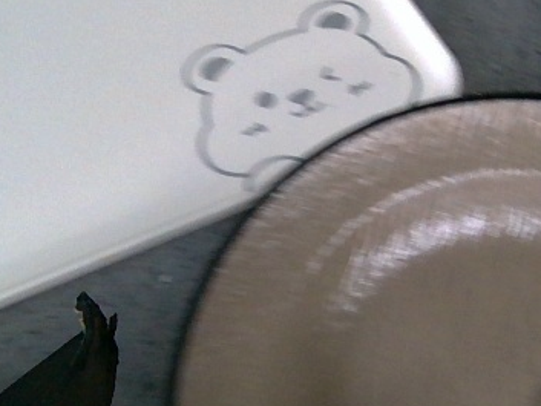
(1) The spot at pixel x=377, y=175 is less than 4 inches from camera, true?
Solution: no
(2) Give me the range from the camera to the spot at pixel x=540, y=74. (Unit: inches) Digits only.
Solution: 11.0
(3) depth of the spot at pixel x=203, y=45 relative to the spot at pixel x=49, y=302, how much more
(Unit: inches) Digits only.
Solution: 2.8
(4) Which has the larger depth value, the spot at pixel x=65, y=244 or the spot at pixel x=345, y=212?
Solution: spot at pixel x=65, y=244
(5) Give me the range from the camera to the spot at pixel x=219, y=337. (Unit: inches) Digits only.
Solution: 7.6
